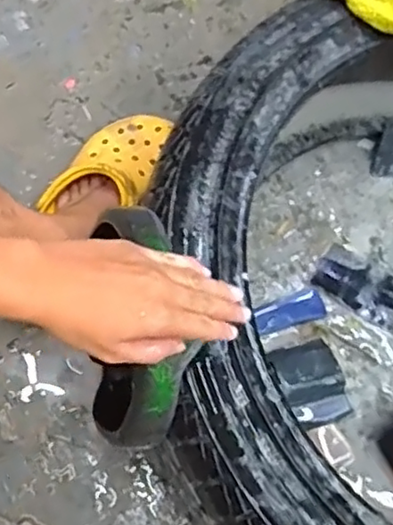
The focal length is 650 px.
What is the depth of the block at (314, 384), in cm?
74.3
